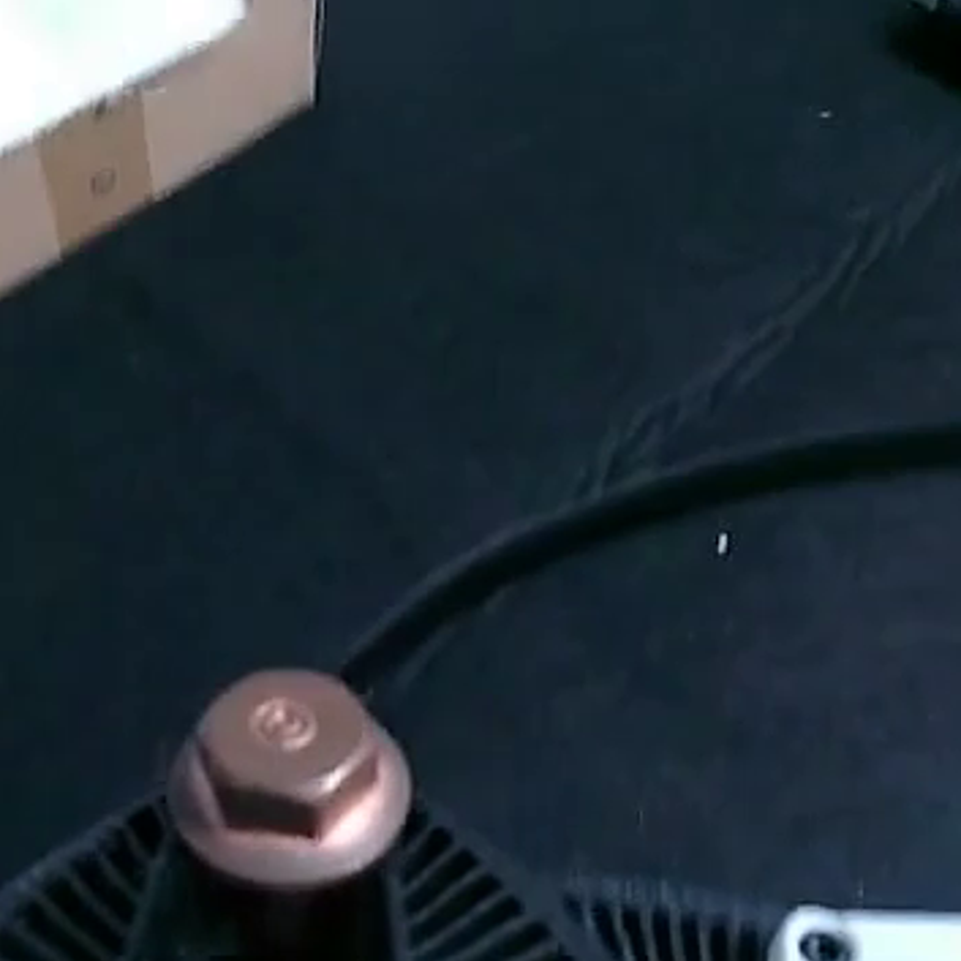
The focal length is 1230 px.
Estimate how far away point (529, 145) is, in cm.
41.0
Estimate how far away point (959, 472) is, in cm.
35.4
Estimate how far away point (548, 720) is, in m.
0.315
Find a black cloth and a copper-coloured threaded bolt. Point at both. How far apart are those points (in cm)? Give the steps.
Black cloth: pixel (567, 243), depth ~ 39.2 cm
Copper-coloured threaded bolt: pixel (289, 779), depth ~ 10.8 cm
Gap across the image ~ 15.8 cm
Depth gap = 39.2 - 10.8 = 28.4 cm
Total distance = sqrt(gap across the image**2 + depth gap**2) = sqrt(15.8**2 + 28.4**2) = 32.5 cm
